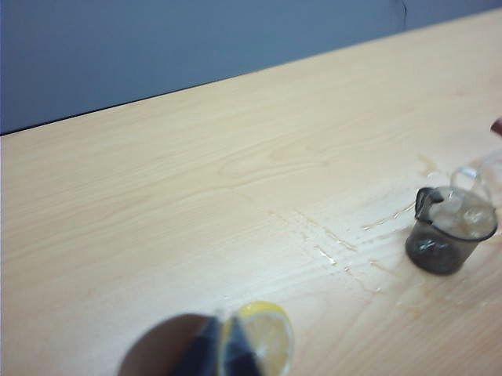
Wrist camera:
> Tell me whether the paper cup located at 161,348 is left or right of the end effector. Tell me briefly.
Left, I think.
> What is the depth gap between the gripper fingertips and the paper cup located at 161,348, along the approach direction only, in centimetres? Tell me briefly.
Roughly 6.9 cm ahead of the tips.
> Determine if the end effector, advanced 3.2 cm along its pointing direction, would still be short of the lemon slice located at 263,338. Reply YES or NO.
YES.
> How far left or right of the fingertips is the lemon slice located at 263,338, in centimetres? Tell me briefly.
Close to 1.2 cm right.
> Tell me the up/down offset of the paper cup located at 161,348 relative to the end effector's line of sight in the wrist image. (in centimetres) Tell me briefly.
A correction of 9.9 cm down.
